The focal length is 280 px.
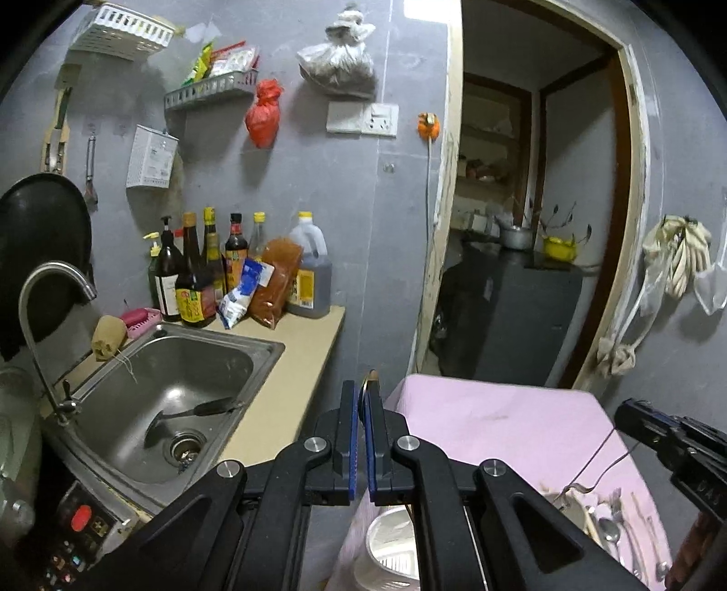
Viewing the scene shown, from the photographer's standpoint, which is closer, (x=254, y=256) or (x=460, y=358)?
(x=254, y=256)

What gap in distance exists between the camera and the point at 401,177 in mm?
610

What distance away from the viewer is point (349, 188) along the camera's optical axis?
63.1 cm

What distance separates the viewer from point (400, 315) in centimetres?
75.9

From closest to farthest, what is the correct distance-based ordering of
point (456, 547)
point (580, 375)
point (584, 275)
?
point (456, 547), point (580, 375), point (584, 275)

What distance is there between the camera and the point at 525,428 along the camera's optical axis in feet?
1.252

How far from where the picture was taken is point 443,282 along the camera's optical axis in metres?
1.771

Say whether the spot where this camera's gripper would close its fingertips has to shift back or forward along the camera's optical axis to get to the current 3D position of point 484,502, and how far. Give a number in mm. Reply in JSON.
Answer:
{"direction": "back", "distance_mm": 78}

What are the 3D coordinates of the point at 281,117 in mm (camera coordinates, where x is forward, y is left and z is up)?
(562, 199, 507)

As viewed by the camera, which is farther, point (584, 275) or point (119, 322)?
point (584, 275)

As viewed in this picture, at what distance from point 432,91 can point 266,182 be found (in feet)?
1.600

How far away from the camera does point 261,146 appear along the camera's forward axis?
0.553 m

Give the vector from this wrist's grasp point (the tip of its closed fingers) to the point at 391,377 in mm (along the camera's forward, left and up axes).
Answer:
(714, -100, -151)

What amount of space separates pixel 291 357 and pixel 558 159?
1804 millimetres

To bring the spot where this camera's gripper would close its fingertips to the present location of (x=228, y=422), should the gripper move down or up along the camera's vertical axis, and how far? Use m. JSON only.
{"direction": "down", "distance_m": 0.116}

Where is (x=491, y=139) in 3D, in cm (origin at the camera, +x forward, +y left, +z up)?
(154.0, -94.1, 126.6)

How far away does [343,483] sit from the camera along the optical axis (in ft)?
0.204

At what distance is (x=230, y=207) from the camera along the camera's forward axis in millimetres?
672

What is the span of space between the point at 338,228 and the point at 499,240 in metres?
1.108

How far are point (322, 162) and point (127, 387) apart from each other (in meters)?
0.686

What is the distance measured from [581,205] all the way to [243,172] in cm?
152.0

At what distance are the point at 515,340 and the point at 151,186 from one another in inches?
56.77

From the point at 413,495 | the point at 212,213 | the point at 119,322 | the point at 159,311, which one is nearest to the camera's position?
the point at 413,495

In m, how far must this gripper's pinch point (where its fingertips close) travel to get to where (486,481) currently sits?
0.082

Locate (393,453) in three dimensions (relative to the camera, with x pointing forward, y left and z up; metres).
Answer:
(0.073, -0.010, -0.039)

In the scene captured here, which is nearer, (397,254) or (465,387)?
(465,387)

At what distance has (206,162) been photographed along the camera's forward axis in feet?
2.034
